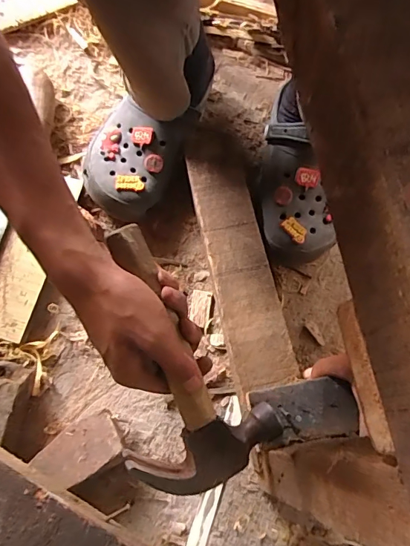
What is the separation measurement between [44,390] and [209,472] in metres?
0.208

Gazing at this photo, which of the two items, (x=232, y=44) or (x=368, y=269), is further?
(x=232, y=44)

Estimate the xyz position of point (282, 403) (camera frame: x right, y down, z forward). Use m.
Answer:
(0.072, 0.121, 0.397)

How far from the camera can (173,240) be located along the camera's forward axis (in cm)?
51.6

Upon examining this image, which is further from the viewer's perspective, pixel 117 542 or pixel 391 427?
pixel 117 542

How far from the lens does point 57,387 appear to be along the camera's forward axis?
45.2 cm

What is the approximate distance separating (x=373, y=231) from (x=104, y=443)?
0.349m

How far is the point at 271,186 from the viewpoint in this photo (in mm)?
501

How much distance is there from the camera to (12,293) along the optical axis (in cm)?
46.6

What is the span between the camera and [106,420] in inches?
15.98

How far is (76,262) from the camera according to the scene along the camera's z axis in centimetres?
29.5

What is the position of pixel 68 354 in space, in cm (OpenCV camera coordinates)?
(-14.8, 8.8, 46.4)

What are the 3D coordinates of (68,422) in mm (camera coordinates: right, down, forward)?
(-141, 155, 442)

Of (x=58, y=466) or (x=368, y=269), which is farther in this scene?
(x=58, y=466)

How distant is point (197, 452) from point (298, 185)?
301mm

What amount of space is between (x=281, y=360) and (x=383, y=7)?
1.109ft

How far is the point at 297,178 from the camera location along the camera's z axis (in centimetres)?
48.0

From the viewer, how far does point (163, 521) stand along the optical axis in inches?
16.23

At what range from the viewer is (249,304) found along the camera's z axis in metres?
0.447

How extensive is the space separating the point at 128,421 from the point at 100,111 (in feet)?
1.331

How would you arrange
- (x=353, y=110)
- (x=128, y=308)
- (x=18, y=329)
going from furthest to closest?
(x=18, y=329) > (x=128, y=308) > (x=353, y=110)

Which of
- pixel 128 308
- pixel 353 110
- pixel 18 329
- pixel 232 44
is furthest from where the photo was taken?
pixel 232 44

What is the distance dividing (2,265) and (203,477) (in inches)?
12.34
